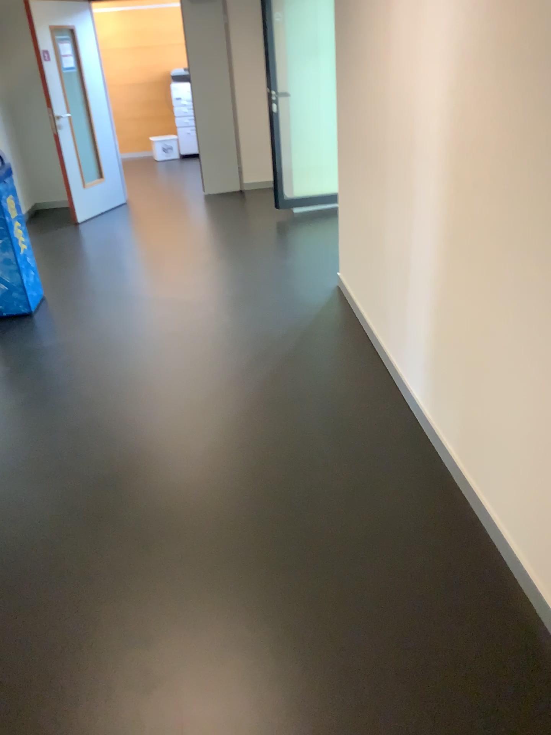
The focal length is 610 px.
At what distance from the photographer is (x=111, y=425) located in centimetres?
280

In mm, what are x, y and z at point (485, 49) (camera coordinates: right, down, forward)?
(579, -879, 1693)

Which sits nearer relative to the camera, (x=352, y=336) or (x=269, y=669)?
(x=269, y=669)

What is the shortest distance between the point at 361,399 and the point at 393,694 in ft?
4.78

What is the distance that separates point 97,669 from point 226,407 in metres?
1.36

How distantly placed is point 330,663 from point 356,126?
103 inches

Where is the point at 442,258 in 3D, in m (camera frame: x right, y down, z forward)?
(0.59, -0.38, 2.19)

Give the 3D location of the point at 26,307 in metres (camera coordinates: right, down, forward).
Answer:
(-1.64, -0.38, 3.99)

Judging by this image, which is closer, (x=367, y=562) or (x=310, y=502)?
(x=367, y=562)

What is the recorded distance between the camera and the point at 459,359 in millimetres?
2127

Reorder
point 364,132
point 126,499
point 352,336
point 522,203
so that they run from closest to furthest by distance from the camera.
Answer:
1. point 522,203
2. point 126,499
3. point 364,132
4. point 352,336

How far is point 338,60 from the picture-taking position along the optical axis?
3.47m

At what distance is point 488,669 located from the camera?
162 cm

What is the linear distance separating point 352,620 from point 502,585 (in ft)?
1.57

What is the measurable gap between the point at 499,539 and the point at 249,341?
1.88 meters

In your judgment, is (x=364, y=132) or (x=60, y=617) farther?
(x=364, y=132)

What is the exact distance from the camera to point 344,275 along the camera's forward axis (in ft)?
12.6

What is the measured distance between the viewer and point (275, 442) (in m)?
2.60

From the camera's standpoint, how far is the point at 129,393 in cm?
305

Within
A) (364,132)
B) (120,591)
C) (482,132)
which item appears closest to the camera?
(482,132)

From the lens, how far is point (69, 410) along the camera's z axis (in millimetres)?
2945

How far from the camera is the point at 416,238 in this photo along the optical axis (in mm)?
2441

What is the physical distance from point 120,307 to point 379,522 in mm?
2575
